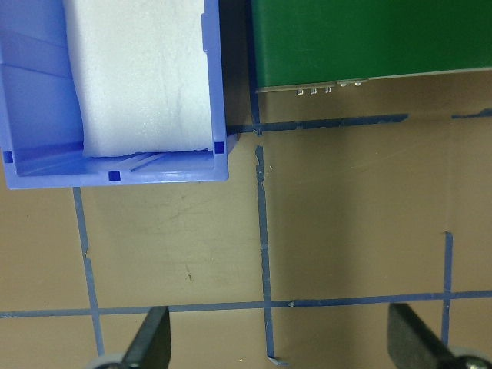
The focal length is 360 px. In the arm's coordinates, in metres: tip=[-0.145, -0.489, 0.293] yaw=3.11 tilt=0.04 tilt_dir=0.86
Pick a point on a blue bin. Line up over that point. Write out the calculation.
Blue bin: at (41, 134)
Spot straight below the gripper: (265, 196)
Error right in the image ≈ -0.223 m
Error up in the image ≈ 0.085 m
Image right, in the arm's axes = (cos(yaw), sin(yaw)) = (cos(3.11), sin(3.11)) = (-1.000, 0.032)
Image up, in the arm's axes = (-sin(yaw), cos(yaw)) = (-0.032, -1.000)
Move = error right * image right + error up * image up = -0.223 * (-1.000, 0.032) + 0.085 * (-0.032, -1.000) = (0.220, -0.092) m
New position = tip + move = (-0.145, -0.489) + (0.220, -0.092) = (0.075, -0.581) m
Distance to move = sqrt(0.220^2 + (-0.092)^2) = 0.238 m
Lined up to begin with (within 0.02 m)? 0.238 >= 0.02, so no
